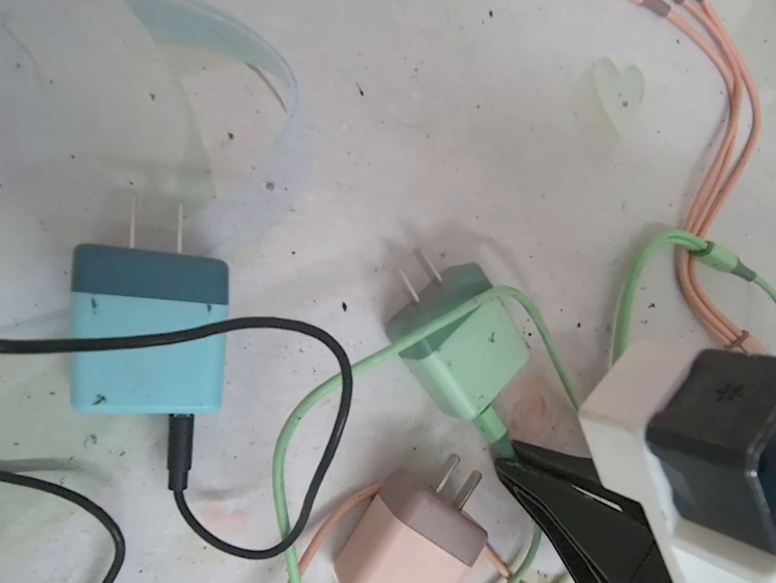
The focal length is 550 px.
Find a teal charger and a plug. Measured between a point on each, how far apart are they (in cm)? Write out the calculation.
Teal charger: pixel (139, 290), depth: about 15.9 cm
Plug: pixel (401, 564), depth: about 20.1 cm
Difference across the image: about 11.3 cm
Depth difference = 20.1 - 15.9 = 4.2 cm
Straight-line distance = sqrt(difference across the image^2 + depth difference^2) = sqrt(11.3^2 + 4.2^2) = 12.1 cm
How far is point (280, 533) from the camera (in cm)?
20.8
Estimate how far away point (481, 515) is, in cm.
24.9
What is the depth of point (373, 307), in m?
0.22
